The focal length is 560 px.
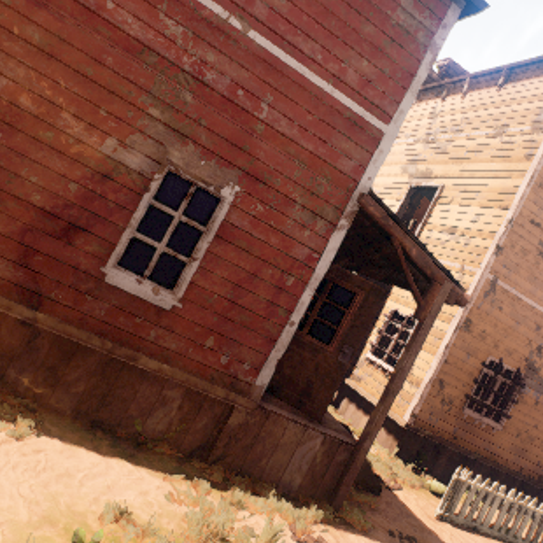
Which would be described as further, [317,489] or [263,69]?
[317,489]

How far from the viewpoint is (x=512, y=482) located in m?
14.7

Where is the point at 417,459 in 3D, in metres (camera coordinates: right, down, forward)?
(3.56, 4.51, 13.47)

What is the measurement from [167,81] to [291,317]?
3283 mm

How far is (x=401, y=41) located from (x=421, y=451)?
9770mm

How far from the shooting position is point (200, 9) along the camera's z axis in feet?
21.0

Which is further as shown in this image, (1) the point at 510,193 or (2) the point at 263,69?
(1) the point at 510,193

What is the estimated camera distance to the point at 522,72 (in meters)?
15.3

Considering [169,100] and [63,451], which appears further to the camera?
[169,100]

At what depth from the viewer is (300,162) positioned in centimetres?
710

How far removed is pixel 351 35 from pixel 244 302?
3657 mm

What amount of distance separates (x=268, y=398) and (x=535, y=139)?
10.0 meters

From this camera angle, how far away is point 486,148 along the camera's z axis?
15234mm

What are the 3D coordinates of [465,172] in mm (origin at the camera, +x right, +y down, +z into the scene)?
(5535, -2837, 15597)

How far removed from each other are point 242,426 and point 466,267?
8487mm

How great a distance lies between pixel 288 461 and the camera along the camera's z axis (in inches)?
304

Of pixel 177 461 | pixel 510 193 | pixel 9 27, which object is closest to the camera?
pixel 9 27

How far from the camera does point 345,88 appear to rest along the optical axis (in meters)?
7.12

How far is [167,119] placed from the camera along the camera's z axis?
6486 millimetres

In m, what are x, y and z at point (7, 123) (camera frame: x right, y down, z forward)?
(-2.75, -1.57, 5.99)

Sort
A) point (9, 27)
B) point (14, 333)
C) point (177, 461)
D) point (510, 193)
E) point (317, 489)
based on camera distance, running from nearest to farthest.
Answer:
point (9, 27) → point (14, 333) → point (177, 461) → point (317, 489) → point (510, 193)

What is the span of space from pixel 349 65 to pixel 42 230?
421 cm

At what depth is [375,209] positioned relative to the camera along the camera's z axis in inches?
289
